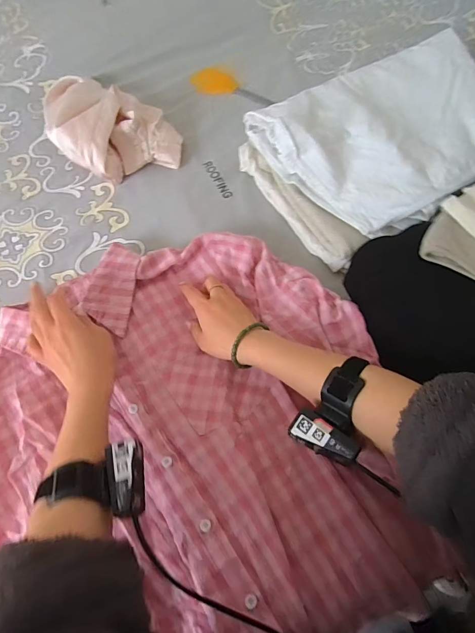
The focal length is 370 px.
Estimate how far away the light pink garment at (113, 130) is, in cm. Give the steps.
Edge pixels: (43, 98), (180, 165)
Actual size ≈ 25.9 cm
Size in the image = √((180 − 43)² + (165 − 98)²) = 153 px
Depth = focal length × actual size / size in the image = 370 × 25.9 / 153 = 62.6 cm
